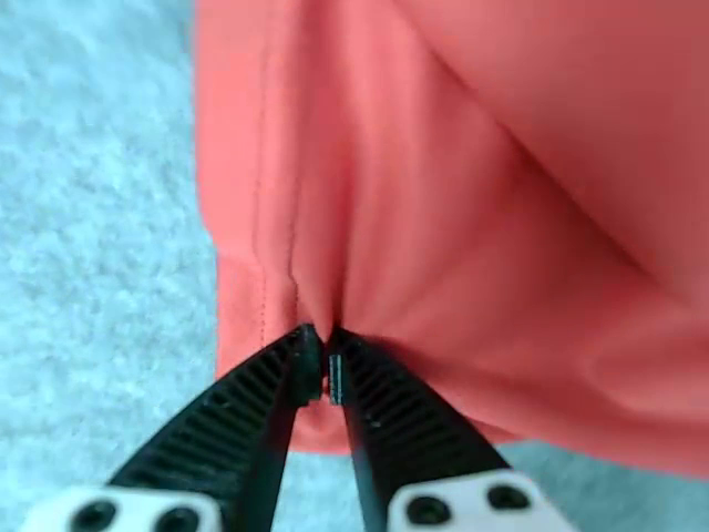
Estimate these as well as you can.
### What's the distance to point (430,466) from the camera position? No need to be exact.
Roughly 85 millimeters.

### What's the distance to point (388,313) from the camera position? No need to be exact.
Roughly 131 millimeters.

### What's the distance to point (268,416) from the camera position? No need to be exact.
Roughly 96 millimeters.

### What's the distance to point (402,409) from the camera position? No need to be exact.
Roughly 98 millimeters.

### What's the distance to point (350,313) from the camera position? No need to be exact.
Roughly 131 millimeters.

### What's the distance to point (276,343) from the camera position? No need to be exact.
Roughly 118 millimeters.

